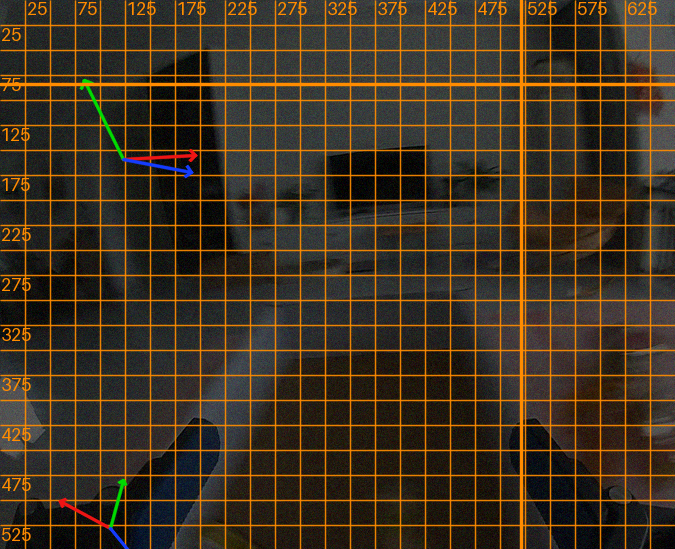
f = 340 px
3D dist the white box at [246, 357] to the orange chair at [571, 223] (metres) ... 2.0
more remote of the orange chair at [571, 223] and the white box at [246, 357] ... orange chair
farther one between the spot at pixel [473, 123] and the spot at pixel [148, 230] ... spot at pixel [148, 230]
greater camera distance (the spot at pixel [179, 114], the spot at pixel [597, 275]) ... spot at pixel [179, 114]
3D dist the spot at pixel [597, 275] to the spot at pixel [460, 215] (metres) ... 1.2
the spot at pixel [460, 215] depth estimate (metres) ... 2.6
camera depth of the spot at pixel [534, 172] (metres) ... 2.6
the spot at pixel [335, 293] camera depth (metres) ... 2.4
